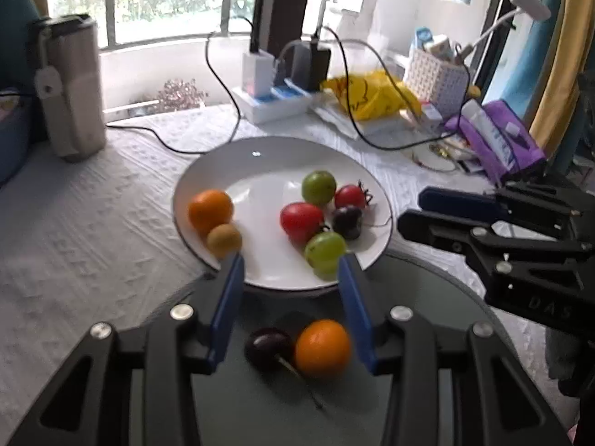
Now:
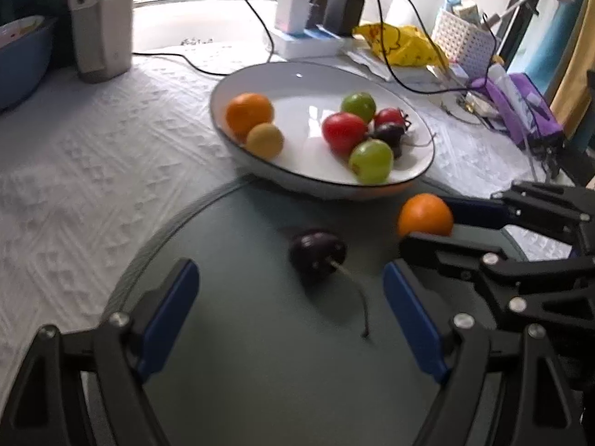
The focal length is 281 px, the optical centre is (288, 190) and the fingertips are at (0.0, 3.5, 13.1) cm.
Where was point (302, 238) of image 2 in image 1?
[254, 339]
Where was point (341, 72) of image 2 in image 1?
[303, 143]
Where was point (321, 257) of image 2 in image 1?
[271, 355]
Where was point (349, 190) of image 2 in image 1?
[296, 294]
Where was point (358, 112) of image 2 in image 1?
[317, 194]
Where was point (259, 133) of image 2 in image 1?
[216, 236]
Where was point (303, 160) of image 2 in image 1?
[262, 254]
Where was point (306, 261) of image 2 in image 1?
[259, 358]
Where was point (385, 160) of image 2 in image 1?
[336, 253]
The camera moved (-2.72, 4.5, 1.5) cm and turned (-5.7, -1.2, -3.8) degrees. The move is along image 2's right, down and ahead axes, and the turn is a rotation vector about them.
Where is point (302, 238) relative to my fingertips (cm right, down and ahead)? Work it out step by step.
In image 1: (254, 339)
Lens distortion: too large to triangulate
Depth by eye ≈ 13.1 cm
Right of the camera = (x − centre x) × depth / focal length = (302 − 288) × 13.1 / 281 = 0.7 cm
Down from the camera = (y − centre y) × depth / focal length = (238 − 190) × 13.1 / 281 = 2.2 cm
Offset = (right, down, depth) − fingertips = (0.7, 2.2, 13.1) − (0.0, 3.5, 13.1) = (0.7, -1.3, 0.0) cm
Between the fingers? maybe
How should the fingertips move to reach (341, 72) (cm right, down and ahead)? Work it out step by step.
In image 1: (303, 143)
Lens distortion: too large to triangulate
Depth by eye ≈ 26.3 cm
Right of the camera ≈ 5.4 cm
Down from the camera ≈ -12.0 cm
Offset = (right, down, depth) − fingertips = (5.4, -12.0, 26.3) − (0.0, 3.5, 13.1) = (5.4, -15.5, 13.2) cm
Between the fingers? no
